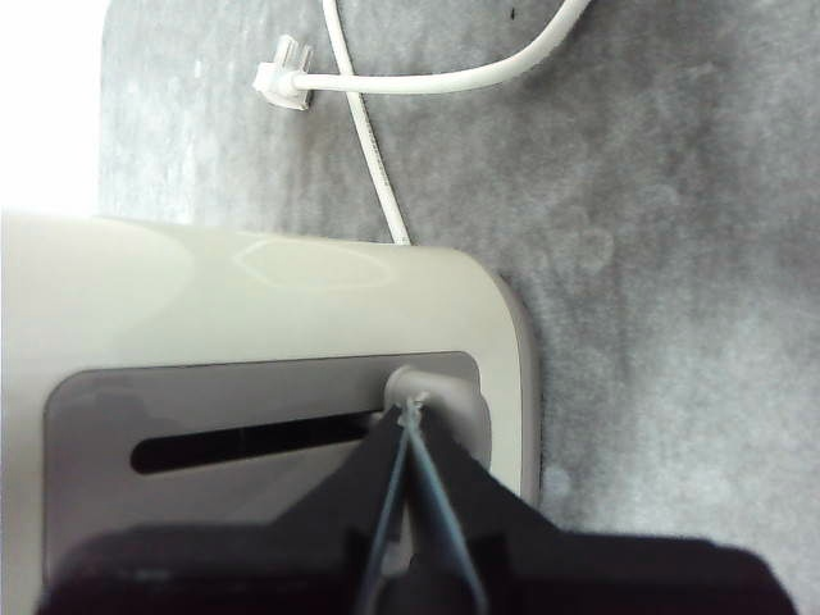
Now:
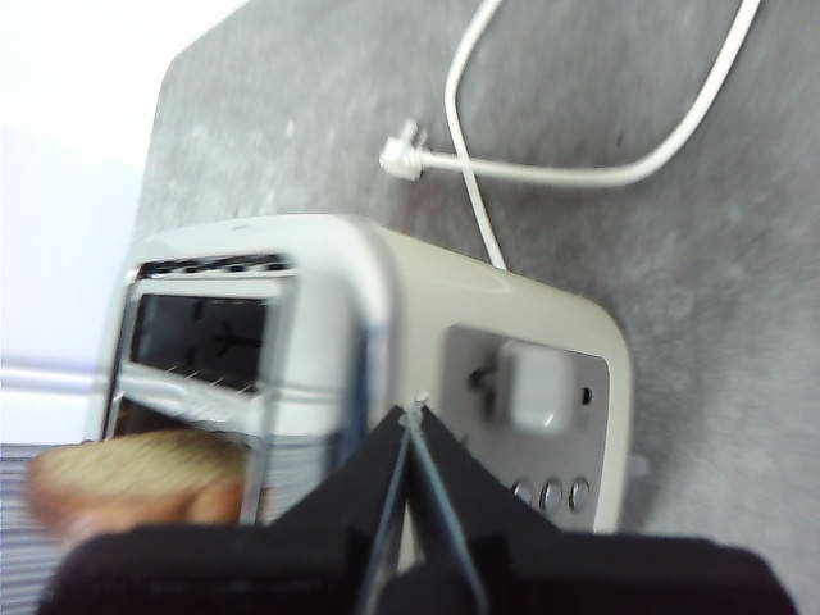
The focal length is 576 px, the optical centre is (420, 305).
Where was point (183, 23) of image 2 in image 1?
out of view
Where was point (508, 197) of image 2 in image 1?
[397, 120]
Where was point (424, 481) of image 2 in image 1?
on the gripper
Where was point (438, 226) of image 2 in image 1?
[333, 168]
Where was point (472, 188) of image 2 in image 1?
[358, 115]
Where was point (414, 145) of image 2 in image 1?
[295, 66]
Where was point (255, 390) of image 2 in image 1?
out of view
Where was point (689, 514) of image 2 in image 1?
hidden
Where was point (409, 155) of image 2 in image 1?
[289, 80]
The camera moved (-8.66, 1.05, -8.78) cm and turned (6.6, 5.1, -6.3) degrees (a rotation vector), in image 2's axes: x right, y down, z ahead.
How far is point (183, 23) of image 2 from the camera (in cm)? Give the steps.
In image 1: out of view, so can't triangulate
Depth by eye ≈ 86.5 cm
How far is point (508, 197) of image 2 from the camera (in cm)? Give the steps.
In image 1: (397, 120)
Lens distortion: small
Corrected for the turn = (397, 120) rotated by (-6.6, -5.1, 6.3) degrees = (363, 186)
Shift in x = 363 - 508 = -145 px
Pixels from centre = 363 - 420 = -57 px
Depth = (focal length · move right - pixels from centre · move ahead) / shift = (576 · (-8.66) - (-57) · (-8.78)) / (-145) = (-4988.16 - 500.46) / (-145) = -5488.62 / (-145) = 37.9 cm
